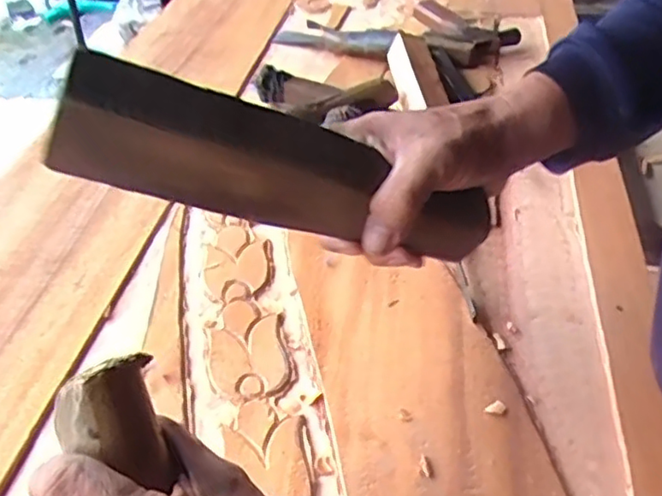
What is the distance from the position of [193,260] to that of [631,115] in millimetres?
340

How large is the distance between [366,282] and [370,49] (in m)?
0.381

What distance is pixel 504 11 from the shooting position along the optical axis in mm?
868

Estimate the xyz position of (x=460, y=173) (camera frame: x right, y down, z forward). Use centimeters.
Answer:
(7.5, -4.3, 36.1)

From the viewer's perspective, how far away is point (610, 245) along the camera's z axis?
50.9 centimetres

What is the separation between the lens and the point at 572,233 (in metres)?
0.530

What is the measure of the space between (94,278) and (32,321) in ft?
0.189

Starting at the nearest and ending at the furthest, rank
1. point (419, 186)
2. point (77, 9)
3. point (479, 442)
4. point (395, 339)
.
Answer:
point (419, 186), point (479, 442), point (395, 339), point (77, 9)

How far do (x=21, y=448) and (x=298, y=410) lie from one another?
0.173 metres

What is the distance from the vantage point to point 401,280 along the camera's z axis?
0.493 meters

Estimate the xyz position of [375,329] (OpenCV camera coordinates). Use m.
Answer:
(0.033, 0.060, 0.456)

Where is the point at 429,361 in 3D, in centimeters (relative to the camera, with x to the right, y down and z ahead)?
(6.8, 7.8, 43.0)

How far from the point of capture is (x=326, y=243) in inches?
15.70

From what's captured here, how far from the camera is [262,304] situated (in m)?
0.479

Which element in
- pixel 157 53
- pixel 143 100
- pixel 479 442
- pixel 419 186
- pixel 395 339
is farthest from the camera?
pixel 157 53

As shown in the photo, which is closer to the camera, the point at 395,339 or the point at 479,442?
the point at 479,442

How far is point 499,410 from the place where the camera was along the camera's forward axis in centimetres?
39.9

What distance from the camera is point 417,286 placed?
0.485m

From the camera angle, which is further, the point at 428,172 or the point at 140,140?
the point at 428,172

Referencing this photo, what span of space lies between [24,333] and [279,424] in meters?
0.205

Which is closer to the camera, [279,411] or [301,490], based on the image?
[301,490]

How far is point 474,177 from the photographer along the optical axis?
1.213ft

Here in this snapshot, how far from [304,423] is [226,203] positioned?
151 millimetres
